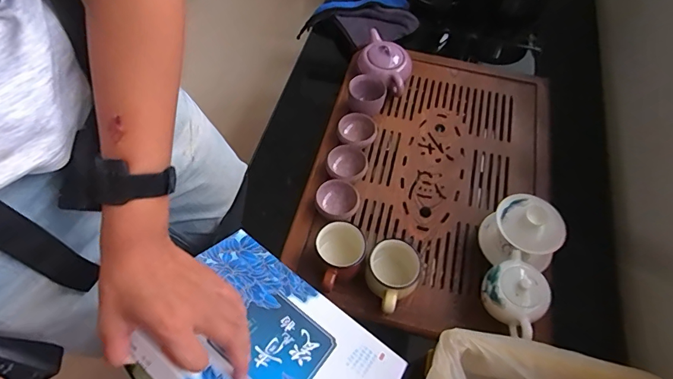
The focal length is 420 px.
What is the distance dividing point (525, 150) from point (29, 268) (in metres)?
0.718

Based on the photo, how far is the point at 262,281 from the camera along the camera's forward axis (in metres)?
0.473

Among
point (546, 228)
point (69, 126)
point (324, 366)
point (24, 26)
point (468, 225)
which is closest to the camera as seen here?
point (24, 26)

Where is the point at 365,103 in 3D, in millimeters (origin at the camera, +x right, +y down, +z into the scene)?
(51, -149, 718)

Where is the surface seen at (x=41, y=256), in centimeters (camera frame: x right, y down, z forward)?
(-26.6, 6.0, 37.7)

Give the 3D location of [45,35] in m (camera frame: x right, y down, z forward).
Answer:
(-0.214, -0.113, 0.307)

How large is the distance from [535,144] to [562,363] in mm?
408

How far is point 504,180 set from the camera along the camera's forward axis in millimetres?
706

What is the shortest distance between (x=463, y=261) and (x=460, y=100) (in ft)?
1.078

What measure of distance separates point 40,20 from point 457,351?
1.580ft

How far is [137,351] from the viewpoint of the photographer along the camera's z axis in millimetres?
362

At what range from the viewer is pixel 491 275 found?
54.0 cm

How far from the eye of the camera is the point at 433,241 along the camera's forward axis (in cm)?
63.8

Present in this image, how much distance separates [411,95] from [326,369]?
20.85 inches

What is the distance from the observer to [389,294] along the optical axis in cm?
53.9

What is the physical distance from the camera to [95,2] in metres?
0.297

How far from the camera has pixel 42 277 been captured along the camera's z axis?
392 mm

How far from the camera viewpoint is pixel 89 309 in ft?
1.538

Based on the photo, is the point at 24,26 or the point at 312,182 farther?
the point at 312,182

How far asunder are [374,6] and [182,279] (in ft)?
2.368

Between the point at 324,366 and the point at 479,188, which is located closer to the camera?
the point at 324,366

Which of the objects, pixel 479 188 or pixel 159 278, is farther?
pixel 479 188

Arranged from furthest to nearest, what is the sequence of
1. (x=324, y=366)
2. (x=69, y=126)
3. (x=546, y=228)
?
(x=546, y=228), (x=324, y=366), (x=69, y=126)
